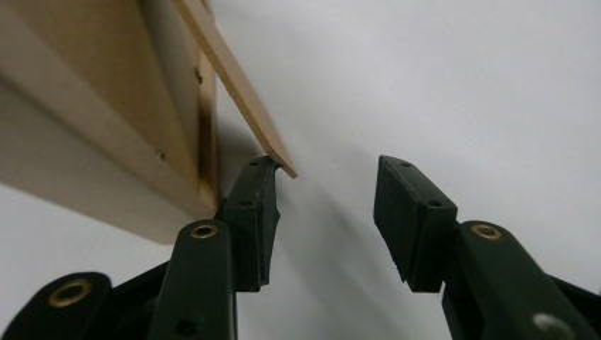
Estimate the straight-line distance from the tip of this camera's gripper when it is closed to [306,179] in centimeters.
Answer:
2.3

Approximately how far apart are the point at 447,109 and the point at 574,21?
99mm

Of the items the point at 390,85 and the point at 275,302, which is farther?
the point at 390,85

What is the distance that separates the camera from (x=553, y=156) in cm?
14.0

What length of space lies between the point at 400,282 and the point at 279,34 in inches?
5.27

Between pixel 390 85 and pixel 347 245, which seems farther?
pixel 390 85

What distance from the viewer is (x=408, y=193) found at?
0.077 m

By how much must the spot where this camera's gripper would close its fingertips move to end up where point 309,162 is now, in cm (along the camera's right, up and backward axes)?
(-0.5, 1.0, -2.5)

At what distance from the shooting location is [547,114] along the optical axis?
0.148m

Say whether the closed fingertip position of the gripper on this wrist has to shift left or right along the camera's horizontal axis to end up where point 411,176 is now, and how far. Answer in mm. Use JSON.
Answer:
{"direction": "right", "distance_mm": 22}

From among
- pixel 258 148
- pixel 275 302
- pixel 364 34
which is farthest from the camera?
pixel 364 34

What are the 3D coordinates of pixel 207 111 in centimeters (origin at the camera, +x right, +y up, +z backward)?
(-4.2, 2.6, -13.9)

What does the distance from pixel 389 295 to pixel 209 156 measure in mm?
91

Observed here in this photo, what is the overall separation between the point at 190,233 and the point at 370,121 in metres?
0.103

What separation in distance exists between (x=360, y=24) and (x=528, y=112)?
0.095 meters

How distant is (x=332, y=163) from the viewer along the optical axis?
0.450 ft

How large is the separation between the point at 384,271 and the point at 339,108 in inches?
2.97

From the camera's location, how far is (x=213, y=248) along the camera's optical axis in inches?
2.45

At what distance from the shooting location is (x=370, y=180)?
134mm

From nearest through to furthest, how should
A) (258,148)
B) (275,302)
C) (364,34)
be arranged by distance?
(275,302)
(258,148)
(364,34)

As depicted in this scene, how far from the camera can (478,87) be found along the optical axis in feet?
0.501

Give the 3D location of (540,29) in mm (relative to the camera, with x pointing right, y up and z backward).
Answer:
(132, 77, -167)

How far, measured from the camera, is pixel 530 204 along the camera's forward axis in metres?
0.131

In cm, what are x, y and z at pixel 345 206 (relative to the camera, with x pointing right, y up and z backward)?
(1.9, -1.5, -13.0)

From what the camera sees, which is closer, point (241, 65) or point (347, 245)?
point (347, 245)

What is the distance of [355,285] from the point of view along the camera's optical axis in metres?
0.119

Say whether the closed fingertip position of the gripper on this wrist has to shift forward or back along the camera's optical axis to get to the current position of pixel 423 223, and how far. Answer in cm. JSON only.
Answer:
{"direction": "back", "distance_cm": 4.2}
